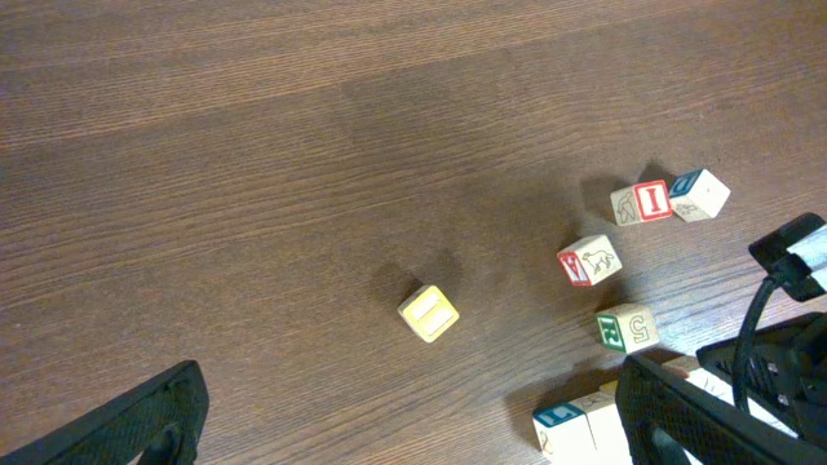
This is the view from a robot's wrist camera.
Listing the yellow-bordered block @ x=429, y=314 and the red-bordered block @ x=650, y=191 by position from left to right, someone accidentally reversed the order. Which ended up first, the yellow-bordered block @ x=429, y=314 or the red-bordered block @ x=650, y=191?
the red-bordered block
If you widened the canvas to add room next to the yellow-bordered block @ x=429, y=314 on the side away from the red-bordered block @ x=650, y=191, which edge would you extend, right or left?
left
